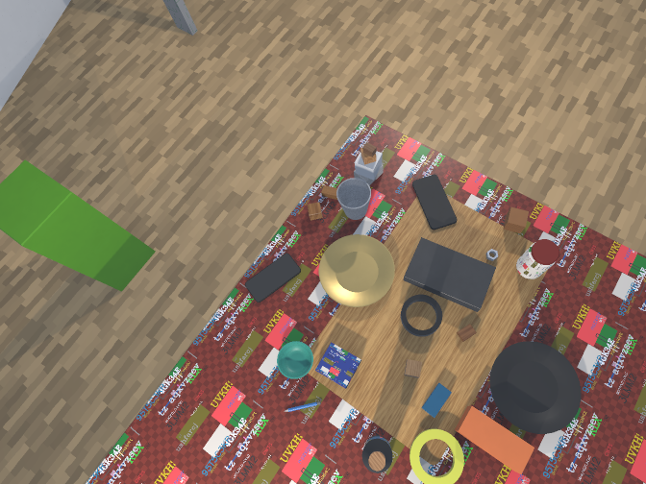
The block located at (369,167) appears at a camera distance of 112.6 centimeters.
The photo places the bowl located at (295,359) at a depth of 106.5 centimeters.
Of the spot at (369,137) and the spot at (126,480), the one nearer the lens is the spot at (126,480).
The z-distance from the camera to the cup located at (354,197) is 119.0 centimeters.
